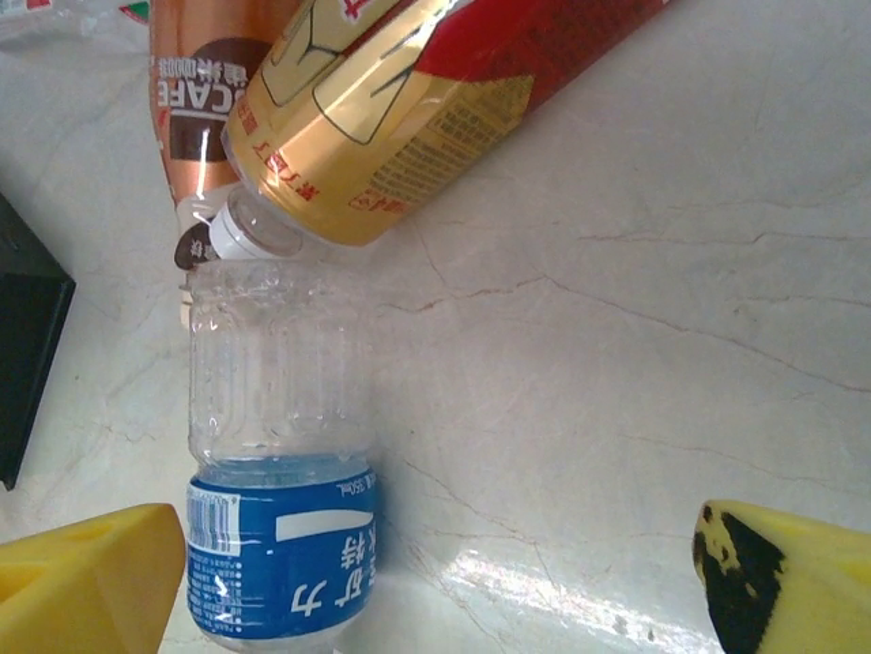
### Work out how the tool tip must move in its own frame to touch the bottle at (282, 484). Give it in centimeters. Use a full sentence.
The hand-frame displacement from the fingertips to the bottle at (282, 484) is 4.7 centimetres to the left, 4.4 centimetres down and 5.9 centimetres forward.

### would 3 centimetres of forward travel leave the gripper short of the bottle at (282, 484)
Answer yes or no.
Yes.

